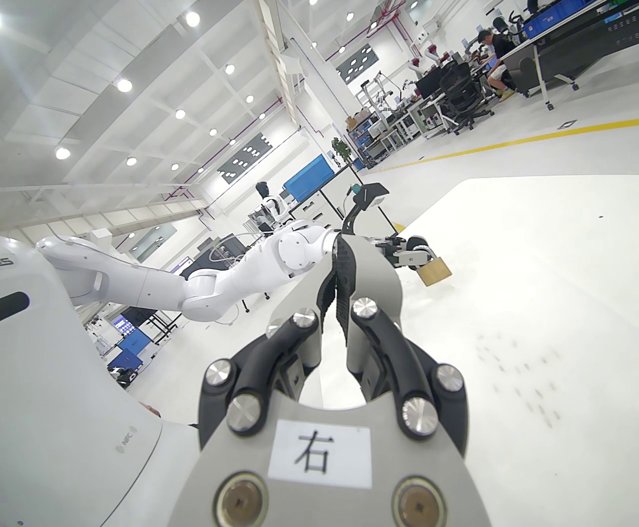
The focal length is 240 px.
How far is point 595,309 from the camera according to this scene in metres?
0.238

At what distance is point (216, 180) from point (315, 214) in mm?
5241

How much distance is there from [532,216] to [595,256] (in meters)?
0.141

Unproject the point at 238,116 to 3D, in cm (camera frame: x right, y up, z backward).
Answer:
(-216.2, 316.5, -559.5)

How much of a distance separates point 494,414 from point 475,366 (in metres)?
0.057

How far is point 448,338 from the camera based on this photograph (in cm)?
33.7

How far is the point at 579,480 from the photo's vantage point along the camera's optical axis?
0.155 metres

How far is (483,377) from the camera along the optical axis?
0.266 metres

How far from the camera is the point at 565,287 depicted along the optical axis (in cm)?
27.8

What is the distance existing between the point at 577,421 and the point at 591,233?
9.65 inches

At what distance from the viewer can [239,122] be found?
5786 millimetres

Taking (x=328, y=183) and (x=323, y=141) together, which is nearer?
(x=328, y=183)

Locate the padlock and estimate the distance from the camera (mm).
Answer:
(435, 272), 379 mm

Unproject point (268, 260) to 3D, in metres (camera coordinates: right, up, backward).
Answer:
(-0.125, -0.021, -0.501)

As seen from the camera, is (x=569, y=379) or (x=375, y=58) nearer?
(x=569, y=379)

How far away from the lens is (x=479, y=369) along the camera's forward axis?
27.6 cm

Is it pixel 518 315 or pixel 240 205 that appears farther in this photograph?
pixel 240 205

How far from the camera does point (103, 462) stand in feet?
0.837
